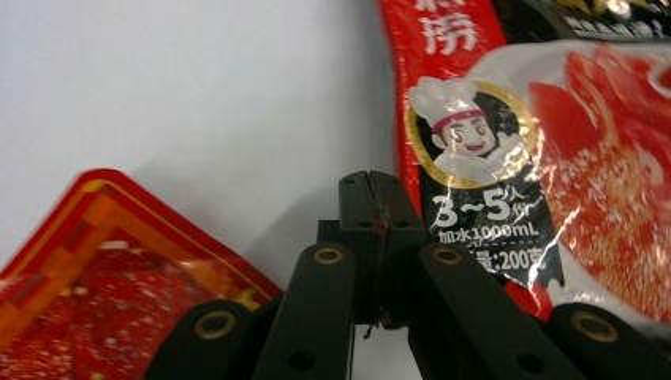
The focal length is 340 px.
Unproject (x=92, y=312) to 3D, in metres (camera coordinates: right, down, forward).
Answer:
(-0.071, 0.035, 0.099)

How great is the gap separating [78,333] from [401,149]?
0.11 metres

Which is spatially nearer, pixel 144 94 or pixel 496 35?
pixel 496 35

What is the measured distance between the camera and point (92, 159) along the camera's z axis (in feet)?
0.43

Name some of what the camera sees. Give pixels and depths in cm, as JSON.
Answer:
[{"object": "orange pouch", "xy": [95, 268], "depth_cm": 9.9}]

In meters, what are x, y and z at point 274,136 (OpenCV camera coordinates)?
(-0.024, -0.021, 0.136)

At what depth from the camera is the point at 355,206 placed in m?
0.08

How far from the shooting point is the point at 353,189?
3.67 inches

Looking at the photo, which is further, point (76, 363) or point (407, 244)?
point (76, 363)

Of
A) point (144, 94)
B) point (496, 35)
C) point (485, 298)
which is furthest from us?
point (144, 94)

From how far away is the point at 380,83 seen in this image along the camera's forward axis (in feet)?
0.48

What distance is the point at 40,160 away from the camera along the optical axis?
0.13 m

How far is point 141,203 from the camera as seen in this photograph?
0.10 metres

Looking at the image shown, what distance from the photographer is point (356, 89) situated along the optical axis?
5.67 inches

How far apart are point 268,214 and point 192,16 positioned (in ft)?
0.33

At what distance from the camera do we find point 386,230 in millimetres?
75

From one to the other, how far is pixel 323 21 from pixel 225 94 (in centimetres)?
5.6

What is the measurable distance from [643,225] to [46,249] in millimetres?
166
